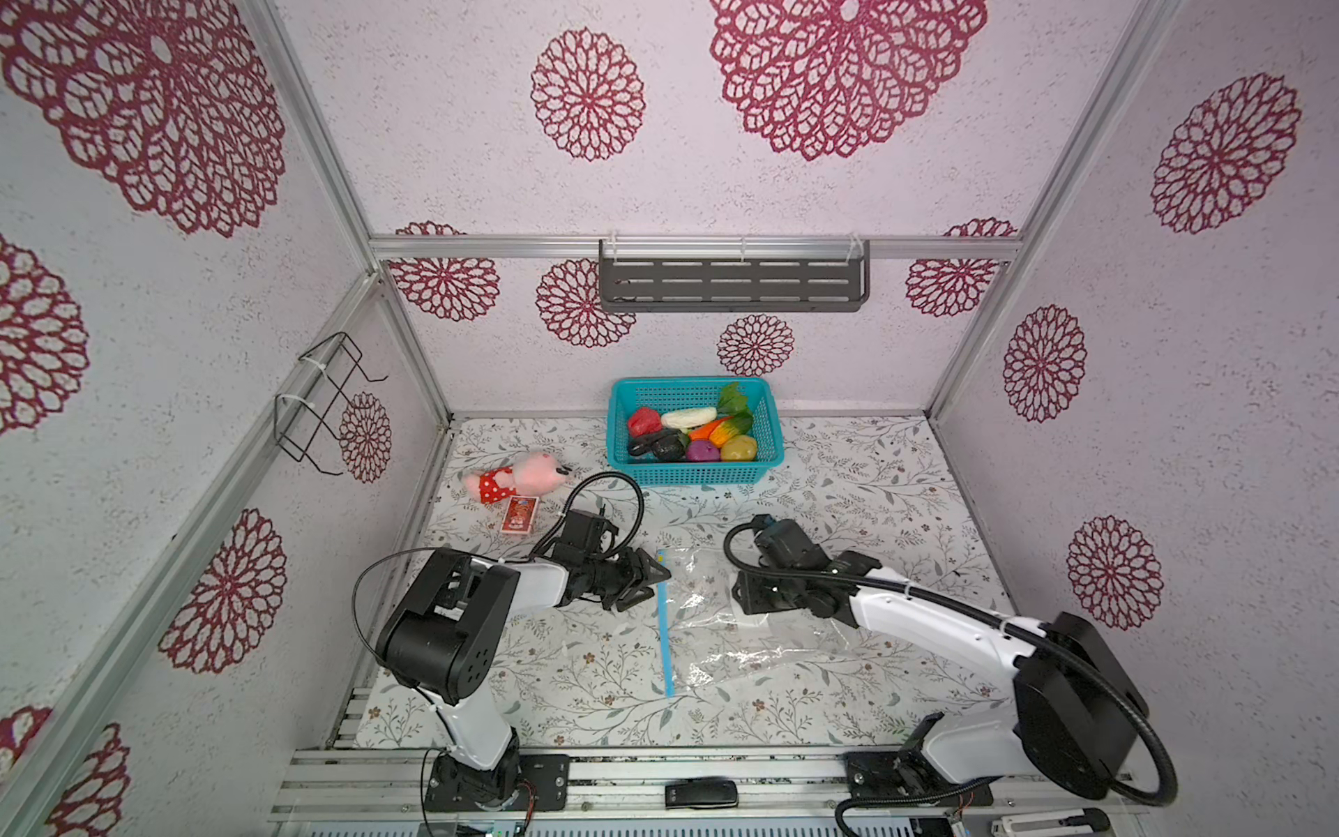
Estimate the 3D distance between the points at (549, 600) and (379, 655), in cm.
22.6
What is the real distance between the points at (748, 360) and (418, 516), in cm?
80.0
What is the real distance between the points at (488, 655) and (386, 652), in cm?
9.1
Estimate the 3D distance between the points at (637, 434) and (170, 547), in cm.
76.7
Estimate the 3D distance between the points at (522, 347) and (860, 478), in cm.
79.0
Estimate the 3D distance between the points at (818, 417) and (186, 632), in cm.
115.6
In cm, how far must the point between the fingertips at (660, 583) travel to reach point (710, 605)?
10.0
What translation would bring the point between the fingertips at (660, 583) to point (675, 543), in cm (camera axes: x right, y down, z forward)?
2.8, -5.8, 8.6
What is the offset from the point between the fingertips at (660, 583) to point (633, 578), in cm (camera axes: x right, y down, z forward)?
-4.2, -3.1, -10.0
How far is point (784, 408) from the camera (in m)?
1.276
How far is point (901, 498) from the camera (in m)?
1.084
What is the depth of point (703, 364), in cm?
118.9
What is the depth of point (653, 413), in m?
1.177
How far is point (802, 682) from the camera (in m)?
0.849
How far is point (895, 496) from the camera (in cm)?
108.6
